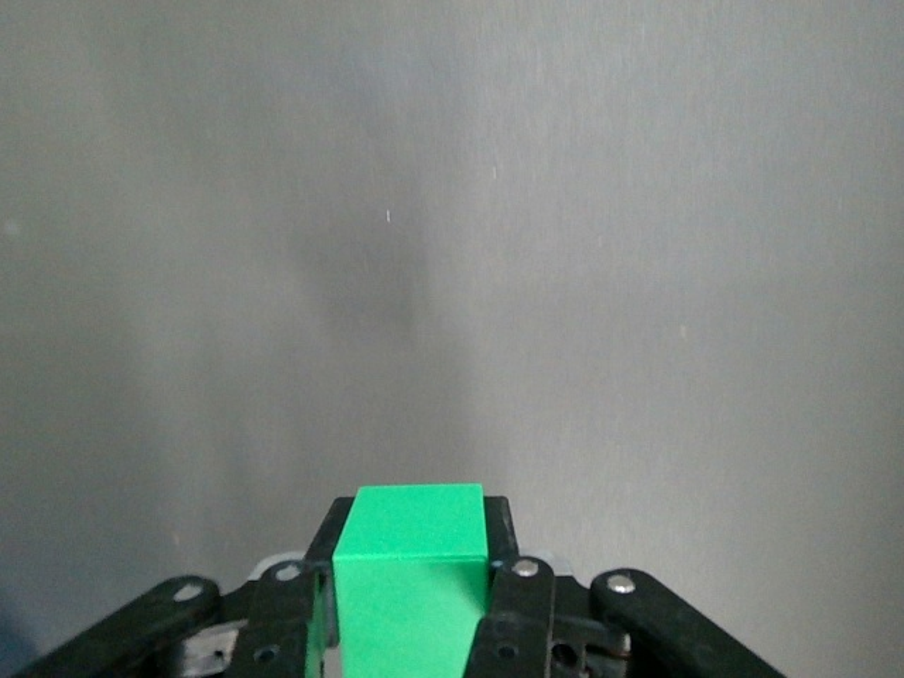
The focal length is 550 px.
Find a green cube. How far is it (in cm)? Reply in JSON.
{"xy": [410, 558], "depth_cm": 11.9}
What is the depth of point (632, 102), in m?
0.218
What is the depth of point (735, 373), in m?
0.243
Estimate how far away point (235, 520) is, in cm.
26.1
